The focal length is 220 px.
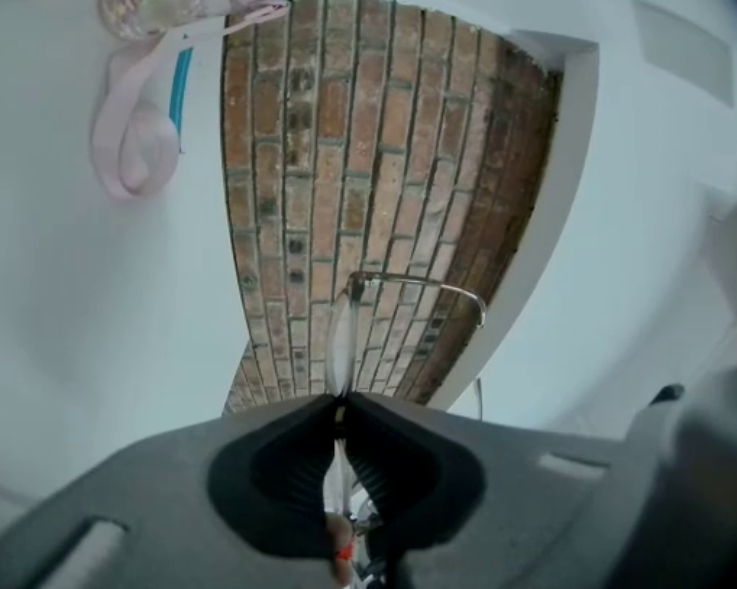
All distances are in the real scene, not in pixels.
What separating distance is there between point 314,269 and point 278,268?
0.09m

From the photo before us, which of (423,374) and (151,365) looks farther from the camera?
(423,374)

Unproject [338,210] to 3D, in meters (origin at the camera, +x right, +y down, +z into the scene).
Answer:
(-0.061, -0.174, 0.431)

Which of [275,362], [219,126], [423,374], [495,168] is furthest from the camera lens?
[423,374]

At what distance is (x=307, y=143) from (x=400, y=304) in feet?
1.48

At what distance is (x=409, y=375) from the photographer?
2.762 feet

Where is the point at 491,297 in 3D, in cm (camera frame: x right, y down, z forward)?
(37.5, 0.9, 63.4)

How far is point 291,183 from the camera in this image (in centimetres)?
38.2

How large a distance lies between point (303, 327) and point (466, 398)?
612 mm

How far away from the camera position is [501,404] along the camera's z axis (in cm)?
77.6

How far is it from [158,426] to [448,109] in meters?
0.73

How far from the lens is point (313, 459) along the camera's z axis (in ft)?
0.26

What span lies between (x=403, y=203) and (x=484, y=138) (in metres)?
0.23

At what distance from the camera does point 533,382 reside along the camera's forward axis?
0.71m

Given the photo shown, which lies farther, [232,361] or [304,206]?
[232,361]

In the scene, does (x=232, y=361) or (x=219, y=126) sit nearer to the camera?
(x=219, y=126)

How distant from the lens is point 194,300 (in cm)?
30.2

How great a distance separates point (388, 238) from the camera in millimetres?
487

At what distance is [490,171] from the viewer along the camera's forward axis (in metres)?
0.43

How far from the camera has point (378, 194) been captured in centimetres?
42.7

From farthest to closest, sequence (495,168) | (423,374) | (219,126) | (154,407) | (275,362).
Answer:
(423,374), (275,362), (495,168), (219,126), (154,407)

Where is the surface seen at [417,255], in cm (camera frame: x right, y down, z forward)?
(12.0, -9.5, 52.6)

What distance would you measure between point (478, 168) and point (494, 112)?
0.427ft
